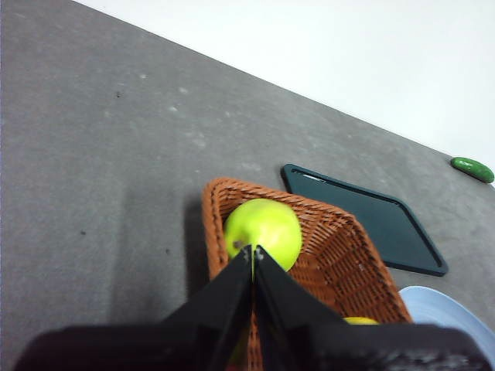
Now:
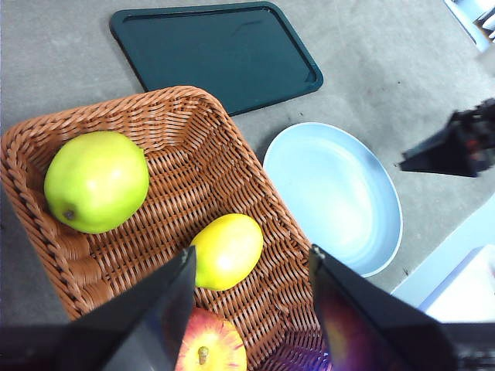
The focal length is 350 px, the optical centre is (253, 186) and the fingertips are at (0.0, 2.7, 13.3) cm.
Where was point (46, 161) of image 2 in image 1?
[227, 212]
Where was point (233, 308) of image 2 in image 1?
out of view
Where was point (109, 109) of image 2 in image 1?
[281, 196]
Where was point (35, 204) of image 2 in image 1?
[220, 223]
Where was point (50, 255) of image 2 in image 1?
[219, 260]
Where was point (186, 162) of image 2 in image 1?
[318, 272]
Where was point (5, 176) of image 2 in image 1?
[207, 199]
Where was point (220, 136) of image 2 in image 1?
[358, 255]
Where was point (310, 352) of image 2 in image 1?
out of view
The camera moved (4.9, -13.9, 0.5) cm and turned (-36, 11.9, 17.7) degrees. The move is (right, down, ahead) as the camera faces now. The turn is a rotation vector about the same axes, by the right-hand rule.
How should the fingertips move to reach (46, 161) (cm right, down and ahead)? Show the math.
Match in image 1: (227, 212)
Lens distortion: small
Without the rotation = (227, 212) rotated by (36, -11.9, -17.7) degrees = (111, -9)
Shift in y = -9 - 161 = -170 px
Pixels from centre = -9 - 186 = -195 px
Depth = (focal length * move down - pixels from centre * move ahead) / shift = (350 * (-13.9) - (-195) * 0.5) / (-170) = (-4865 - (-97.5)) / (-170) = -4767.5 / (-170) = 28.0 cm
Right of the camera ≈ -16.4 cm
Down from the camera ≈ -1.9 cm
From the fingertips = (right, down, depth) - fingertips = (-16.4, -1.9, 28.0) - (0.0, 2.7, 13.3) = (-16.4, -4.6, 14.7) cm
Between the fingers? no
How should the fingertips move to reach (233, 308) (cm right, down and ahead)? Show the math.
Match in image 1: out of view, so can't triangulate
Depth by eye ≈ 32.9 cm
Right of the camera = (x - centre x) * depth / focal length = (233 - 253) * 32.9 / 350 = -1.9 cm
Down from the camera = (y - centre y) * depth / focal length = (308 - 186) * 32.9 / 350 = 11.5 cm
From the fingertips = (right, down, depth) - fingertips = (-1.9, 11.5, 32.9) - (0.0, 2.7, 13.3) = (-1.9, 8.8, 19.6) cm
Between the fingers? no
